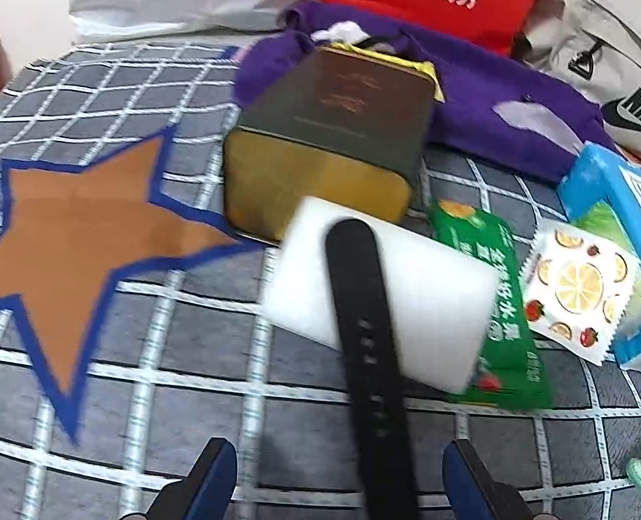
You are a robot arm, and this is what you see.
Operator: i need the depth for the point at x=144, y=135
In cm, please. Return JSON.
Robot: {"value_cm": 23.5}
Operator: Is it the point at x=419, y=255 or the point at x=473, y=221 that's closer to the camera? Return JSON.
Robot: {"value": "point at x=419, y=255"}
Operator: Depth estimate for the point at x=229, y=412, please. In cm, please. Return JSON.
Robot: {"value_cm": 13.4}
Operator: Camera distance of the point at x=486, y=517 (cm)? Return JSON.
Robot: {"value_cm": 6.7}
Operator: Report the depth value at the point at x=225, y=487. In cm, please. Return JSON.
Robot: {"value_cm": 9.2}
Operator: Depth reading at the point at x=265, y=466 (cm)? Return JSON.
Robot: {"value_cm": 12.4}
